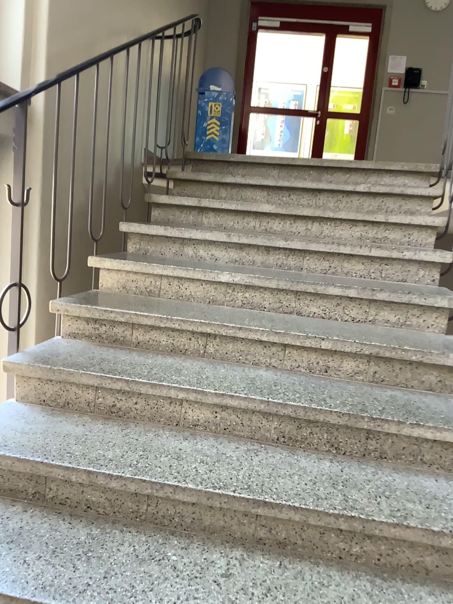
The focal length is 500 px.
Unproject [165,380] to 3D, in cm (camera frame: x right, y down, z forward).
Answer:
(-21, 29, 171)

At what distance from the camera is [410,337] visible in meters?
1.88

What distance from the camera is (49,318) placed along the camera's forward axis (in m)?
2.06

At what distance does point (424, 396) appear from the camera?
1.73 metres

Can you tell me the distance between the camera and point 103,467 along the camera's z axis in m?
1.41

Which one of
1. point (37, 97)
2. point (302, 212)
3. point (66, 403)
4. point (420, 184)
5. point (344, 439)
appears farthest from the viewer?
point (420, 184)

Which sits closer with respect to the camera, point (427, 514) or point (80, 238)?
point (427, 514)

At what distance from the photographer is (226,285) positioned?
88.2 inches

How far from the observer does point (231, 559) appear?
1321mm

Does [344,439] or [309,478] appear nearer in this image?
[309,478]

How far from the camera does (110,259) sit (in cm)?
232

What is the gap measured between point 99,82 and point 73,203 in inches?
36.5

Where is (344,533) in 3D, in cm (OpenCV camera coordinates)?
(31, 62, 131)

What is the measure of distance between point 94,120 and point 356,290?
1663 millimetres

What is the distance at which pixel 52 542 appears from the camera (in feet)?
4.29

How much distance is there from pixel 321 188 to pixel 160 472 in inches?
83.4

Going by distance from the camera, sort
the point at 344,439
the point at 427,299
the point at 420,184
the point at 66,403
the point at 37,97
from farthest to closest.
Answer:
the point at 420,184 → the point at 37,97 → the point at 427,299 → the point at 66,403 → the point at 344,439

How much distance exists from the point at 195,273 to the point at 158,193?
0.89 m

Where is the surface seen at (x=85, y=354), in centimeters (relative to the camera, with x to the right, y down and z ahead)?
(-53, 22, 188)

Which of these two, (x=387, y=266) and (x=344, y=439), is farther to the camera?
(x=387, y=266)

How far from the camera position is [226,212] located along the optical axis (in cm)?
281

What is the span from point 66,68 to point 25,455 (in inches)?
76.4

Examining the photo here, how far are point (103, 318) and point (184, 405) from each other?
55cm
